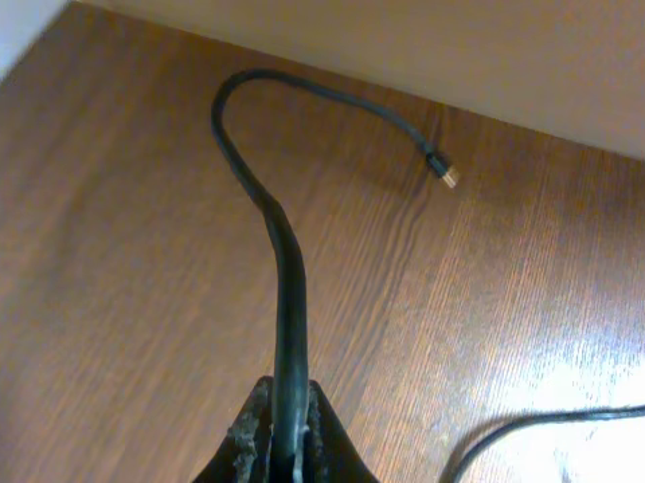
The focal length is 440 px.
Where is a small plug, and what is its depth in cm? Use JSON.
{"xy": [438, 161], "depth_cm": 36.5}
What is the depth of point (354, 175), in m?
0.37
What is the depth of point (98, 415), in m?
0.29
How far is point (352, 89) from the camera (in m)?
0.40
